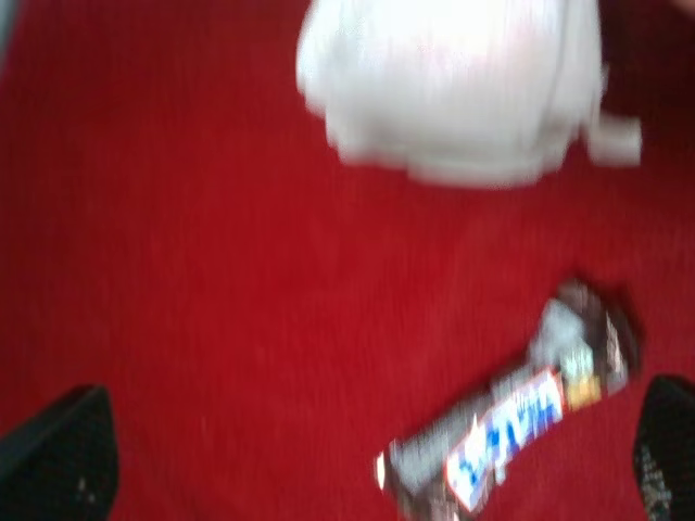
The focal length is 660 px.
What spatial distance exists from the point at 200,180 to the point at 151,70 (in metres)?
0.051

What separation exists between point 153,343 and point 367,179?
0.385 ft

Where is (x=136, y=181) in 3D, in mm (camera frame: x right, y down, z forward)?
(-90, -32, 284)

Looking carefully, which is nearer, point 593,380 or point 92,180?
point 593,380

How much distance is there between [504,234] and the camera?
0.257m

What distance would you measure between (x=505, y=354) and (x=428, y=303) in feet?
0.117

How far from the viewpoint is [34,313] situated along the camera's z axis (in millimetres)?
297

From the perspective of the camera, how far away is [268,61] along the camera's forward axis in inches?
10.65

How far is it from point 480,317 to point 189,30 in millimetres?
168

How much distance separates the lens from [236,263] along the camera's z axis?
0.915 ft

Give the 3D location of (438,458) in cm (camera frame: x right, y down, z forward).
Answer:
(3.7, 8.1, 26.8)

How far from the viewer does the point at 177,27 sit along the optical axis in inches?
10.93

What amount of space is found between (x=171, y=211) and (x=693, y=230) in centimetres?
20.5

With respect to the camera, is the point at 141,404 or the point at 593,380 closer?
the point at 593,380

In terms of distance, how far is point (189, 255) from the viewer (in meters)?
0.282

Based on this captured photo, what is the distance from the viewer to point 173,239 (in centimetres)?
28.3

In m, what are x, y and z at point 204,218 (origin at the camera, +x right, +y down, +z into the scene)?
(-0.060, -0.016, 0.280)

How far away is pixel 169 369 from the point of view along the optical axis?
0.945ft

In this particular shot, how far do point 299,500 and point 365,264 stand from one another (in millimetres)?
106

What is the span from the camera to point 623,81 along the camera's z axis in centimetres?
24.3
